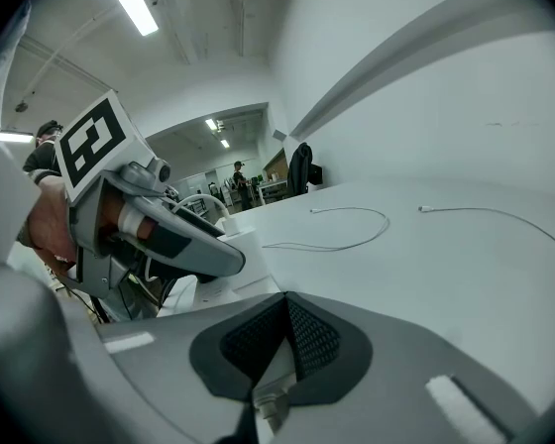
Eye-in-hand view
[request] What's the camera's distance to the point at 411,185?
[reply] 0.44 m.
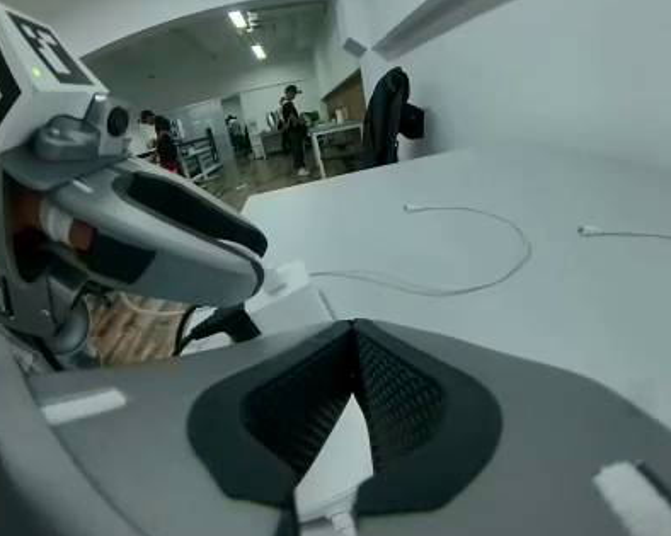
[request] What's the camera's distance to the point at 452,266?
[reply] 0.30 m.
